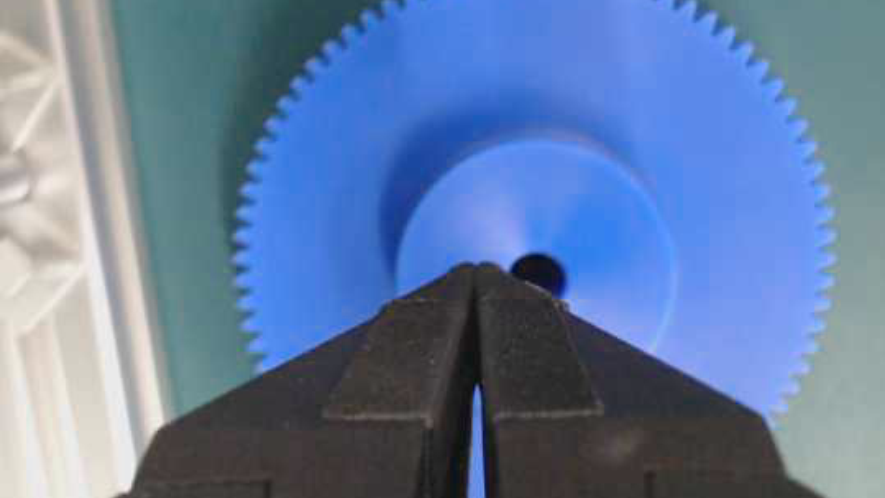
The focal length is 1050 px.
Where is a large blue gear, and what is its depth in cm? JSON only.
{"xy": [657, 99], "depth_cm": 22.0}
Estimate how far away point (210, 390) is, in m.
0.243
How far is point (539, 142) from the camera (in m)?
0.213
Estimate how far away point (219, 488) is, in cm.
8.9
